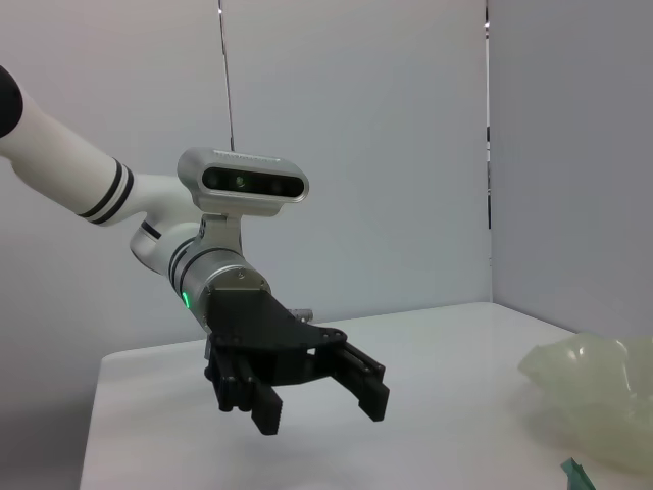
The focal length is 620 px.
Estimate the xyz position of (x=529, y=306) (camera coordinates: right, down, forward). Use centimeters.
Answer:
(28.9, 8.9, 91.8)

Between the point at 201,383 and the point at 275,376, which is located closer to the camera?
the point at 275,376

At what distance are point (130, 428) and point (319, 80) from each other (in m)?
0.55

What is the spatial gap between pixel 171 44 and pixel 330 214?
322 mm

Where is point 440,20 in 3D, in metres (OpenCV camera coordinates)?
(0.161, -0.340, 0.937)

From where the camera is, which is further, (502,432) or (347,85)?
(347,85)

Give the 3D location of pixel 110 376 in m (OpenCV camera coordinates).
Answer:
(-0.262, 0.153, 0.733)

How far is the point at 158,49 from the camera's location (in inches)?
32.79

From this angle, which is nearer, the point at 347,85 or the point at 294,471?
the point at 294,471

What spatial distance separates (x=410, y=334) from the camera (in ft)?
2.78

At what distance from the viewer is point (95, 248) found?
0.84 metres

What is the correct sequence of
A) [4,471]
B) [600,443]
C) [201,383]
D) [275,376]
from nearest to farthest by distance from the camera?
1. [275,376]
2. [600,443]
3. [201,383]
4. [4,471]

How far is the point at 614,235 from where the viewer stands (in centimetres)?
73.5

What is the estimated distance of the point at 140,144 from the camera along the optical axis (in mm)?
845

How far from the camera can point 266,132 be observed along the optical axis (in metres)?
0.89

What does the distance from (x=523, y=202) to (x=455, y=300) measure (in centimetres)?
19.7

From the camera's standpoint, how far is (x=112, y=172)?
54.5cm

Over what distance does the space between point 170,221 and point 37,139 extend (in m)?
0.14

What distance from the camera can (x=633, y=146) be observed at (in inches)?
27.27

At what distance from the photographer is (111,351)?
0.86 metres

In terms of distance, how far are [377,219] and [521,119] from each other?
254 millimetres

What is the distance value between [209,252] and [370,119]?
0.49 m

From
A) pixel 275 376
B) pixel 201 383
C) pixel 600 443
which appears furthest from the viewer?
pixel 201 383
